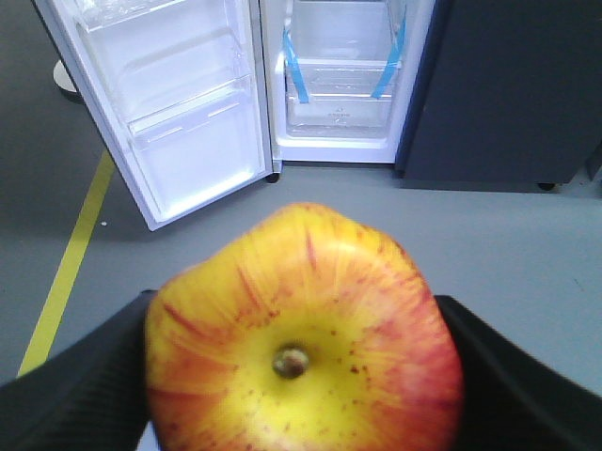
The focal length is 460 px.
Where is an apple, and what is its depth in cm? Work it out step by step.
Position in the image: (304, 340)
Endpoints: (145, 326), (446, 326)
Size in pixels = 446 − 145 = 301 px
Actual size ≈ 6.3 cm
Depth = focal length × actual size / size in pixels = 460 × 6.3 / 301 = 9.6 cm
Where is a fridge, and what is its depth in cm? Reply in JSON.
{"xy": [203, 93], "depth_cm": 98.4}
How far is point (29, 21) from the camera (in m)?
1.89
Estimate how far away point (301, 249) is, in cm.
9.5
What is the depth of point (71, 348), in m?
0.10
